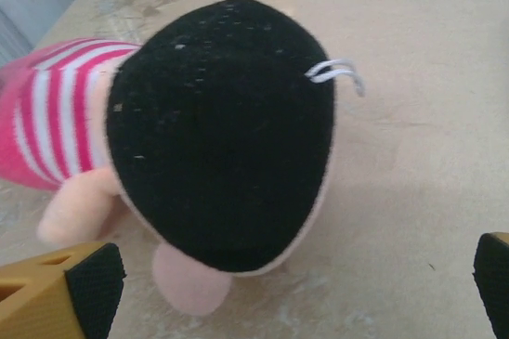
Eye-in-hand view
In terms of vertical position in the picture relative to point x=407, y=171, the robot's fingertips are further down.
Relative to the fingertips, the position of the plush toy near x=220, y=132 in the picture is higher.
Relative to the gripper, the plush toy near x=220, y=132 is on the left.
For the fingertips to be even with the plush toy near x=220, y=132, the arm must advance 4 cm.
